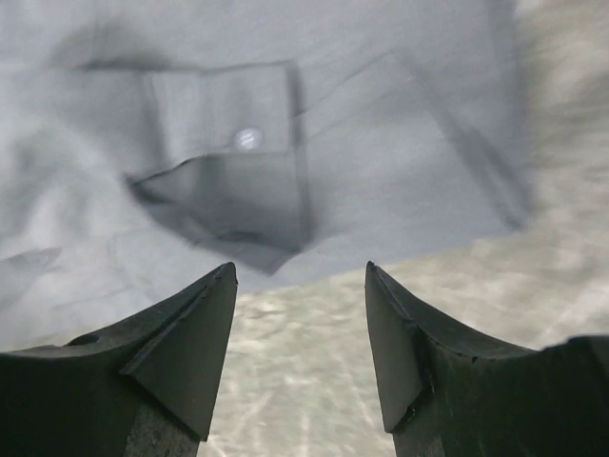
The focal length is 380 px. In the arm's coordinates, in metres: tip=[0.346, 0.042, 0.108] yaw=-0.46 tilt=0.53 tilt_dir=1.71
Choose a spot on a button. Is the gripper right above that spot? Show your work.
Button: pixel (248, 140)
Going straight down, the gripper lands at: (352, 196)
Offset right in the image ≈ -0.068 m
Offset up in the image ≈ 0.029 m
Image right, in the arm's axes = (cos(yaw), sin(yaw)) = (cos(-0.46), sin(-0.46)) = (0.896, -0.444)
Image up, in the arm's axes = (-sin(yaw), cos(yaw)) = (0.444, 0.896)
Move = offset right × image right + offset up × image up = -0.068 × (0.896, -0.444) + 0.029 × (0.444, 0.896) = (-0.048, 0.056) m
New position = tip + move = (0.346, 0.042) + (-0.048, 0.056) = (0.298, 0.098) m
Length of the move = √((-0.048)² + 0.056²) = 0.074 m
Lined up (within 0.02 m)? 0.074 ≥ 0.02, so no
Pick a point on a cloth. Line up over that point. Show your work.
Cloth: pixel (299, 142)
Going straight down, the gripper lands at: (352, 196)
Offset right in the image ≈ -0.034 m
Offset up in the image ≈ 0.030 m
Image right, in the arm's axes = (cos(yaw), sin(yaw)) = (cos(-0.46), sin(-0.46)) = (0.896, -0.444)
Image up, in the arm's axes = (-sin(yaw), cos(yaw)) = (0.444, 0.896)
Move = offset right × image right + offset up × image up = -0.034 × (0.896, -0.444) + 0.030 × (0.444, 0.896) = (-0.017, 0.042) m
New position = tip + move = (0.346, 0.042) + (-0.017, 0.042) = (0.329, 0.084) m
Length of the move = √((-0.017)² + 0.042²) = 0.045 m
Lined up already (within 0.02 m)? 0.045 ≥ 0.02, so no
